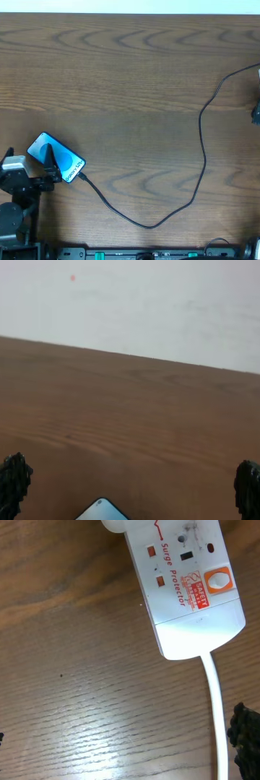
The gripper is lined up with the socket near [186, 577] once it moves 6 cm right and 5 cm up.
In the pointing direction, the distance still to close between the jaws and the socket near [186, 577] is 10 cm.
